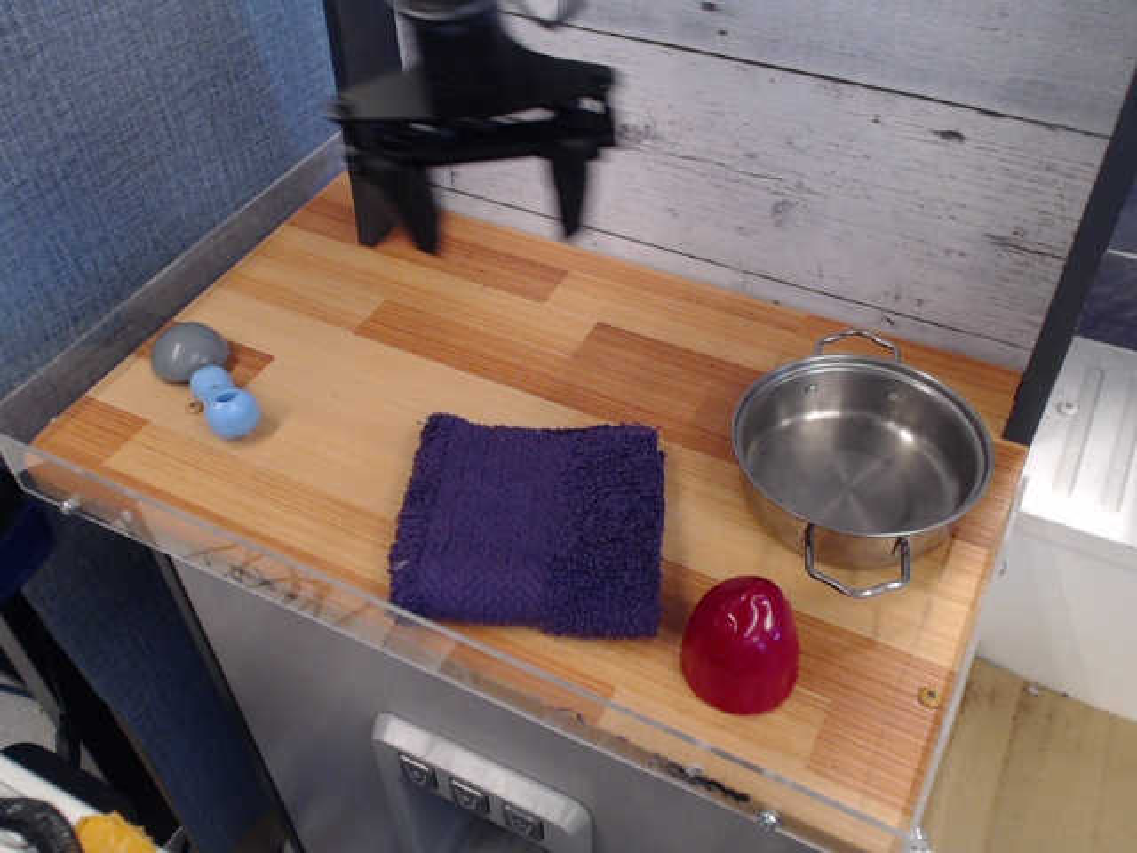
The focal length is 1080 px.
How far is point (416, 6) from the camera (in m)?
0.339
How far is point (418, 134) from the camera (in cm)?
40.0
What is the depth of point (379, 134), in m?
0.391
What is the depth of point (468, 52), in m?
0.356
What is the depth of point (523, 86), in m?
0.383
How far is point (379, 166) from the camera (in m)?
0.390
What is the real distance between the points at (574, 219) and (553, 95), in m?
0.055
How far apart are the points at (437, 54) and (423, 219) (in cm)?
7.3
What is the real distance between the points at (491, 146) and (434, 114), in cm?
2.8
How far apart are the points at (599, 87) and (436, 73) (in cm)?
5.8
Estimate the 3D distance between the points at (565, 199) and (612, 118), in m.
0.035
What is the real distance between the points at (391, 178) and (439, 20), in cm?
7.3
